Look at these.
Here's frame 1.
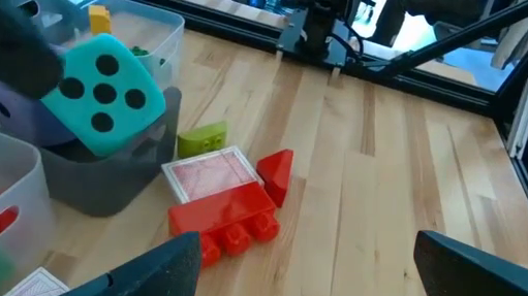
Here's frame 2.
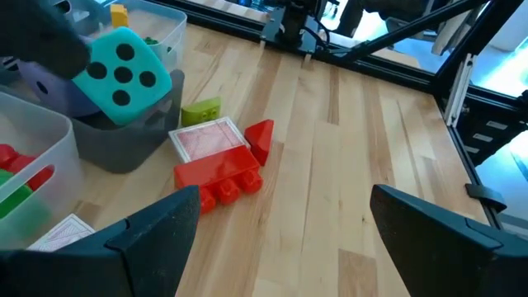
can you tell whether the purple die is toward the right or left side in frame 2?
Left.
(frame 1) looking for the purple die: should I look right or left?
Left.
